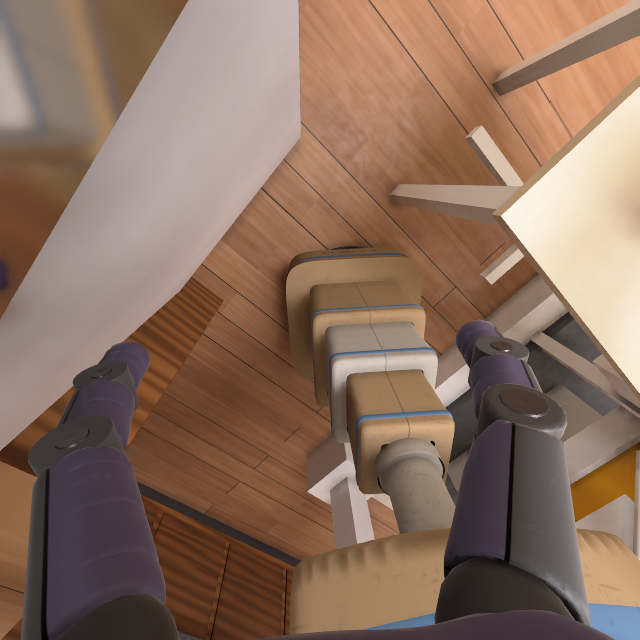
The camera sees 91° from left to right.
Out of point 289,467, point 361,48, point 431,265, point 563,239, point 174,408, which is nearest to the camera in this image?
point 563,239

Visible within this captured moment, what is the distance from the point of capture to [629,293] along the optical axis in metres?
0.52

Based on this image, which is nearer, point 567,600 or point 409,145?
point 567,600

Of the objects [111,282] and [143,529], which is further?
[111,282]

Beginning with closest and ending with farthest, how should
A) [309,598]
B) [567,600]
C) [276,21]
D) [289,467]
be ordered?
[567,600]
[276,21]
[309,598]
[289,467]

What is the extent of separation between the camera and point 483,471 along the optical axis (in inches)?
2.60

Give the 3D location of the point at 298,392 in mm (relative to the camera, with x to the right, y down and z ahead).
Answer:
(-107, 362, 1557)

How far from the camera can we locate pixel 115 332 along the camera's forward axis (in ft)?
1.28

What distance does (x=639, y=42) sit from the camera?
105.2cm

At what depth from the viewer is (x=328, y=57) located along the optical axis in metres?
1.02

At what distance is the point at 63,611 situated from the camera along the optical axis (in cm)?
4.6

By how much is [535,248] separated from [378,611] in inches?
20.22

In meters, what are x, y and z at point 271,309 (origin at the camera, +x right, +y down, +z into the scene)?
(-0.213, -0.046, 1.370)

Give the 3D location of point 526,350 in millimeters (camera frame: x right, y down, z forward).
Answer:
(72, 11, 109)

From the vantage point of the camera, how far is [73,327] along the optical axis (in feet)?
0.73

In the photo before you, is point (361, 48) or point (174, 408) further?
point (174, 408)

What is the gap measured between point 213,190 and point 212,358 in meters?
1.26

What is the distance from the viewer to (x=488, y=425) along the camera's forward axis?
8.3 cm

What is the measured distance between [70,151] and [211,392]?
1593mm

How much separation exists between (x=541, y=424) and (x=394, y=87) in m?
1.30

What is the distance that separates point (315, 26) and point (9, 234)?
1303 mm

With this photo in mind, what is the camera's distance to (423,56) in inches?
40.78

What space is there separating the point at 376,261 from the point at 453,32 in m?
0.77
